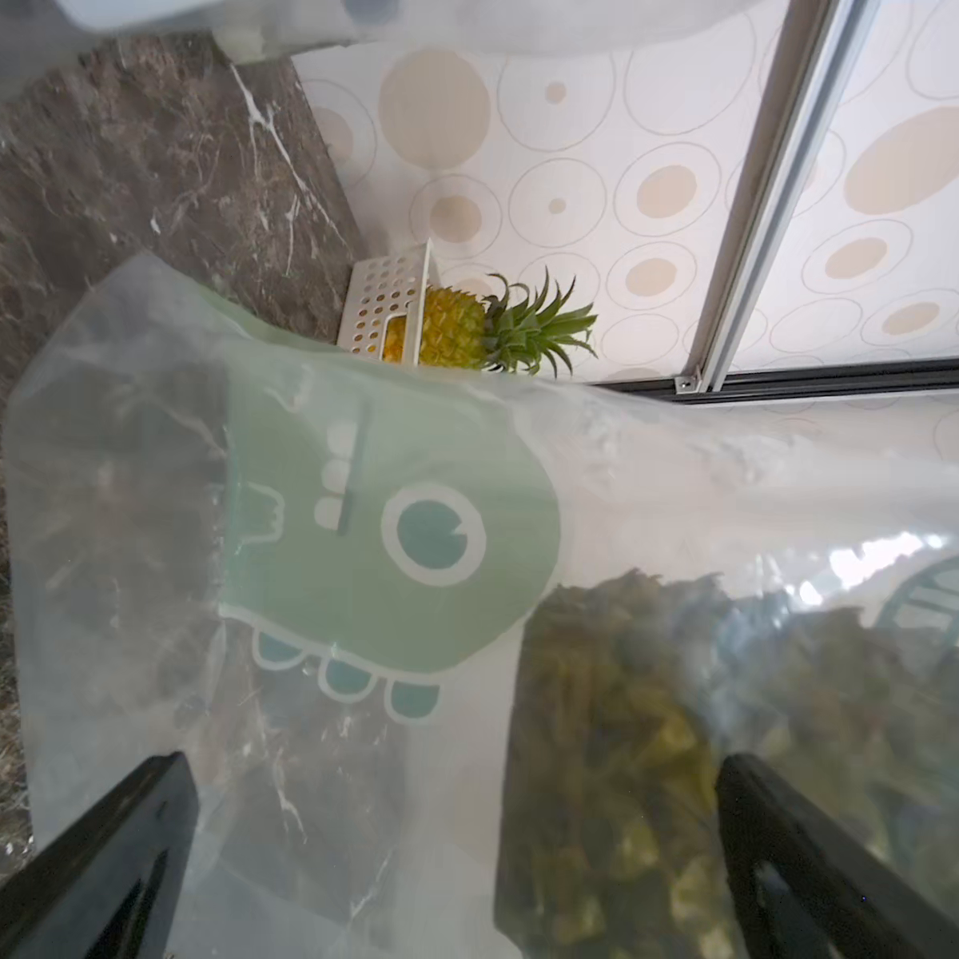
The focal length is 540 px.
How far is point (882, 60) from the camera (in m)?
0.446
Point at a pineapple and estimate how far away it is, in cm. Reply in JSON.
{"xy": [505, 334], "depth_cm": 48.8}
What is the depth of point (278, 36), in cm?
32.0
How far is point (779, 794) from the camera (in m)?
0.080
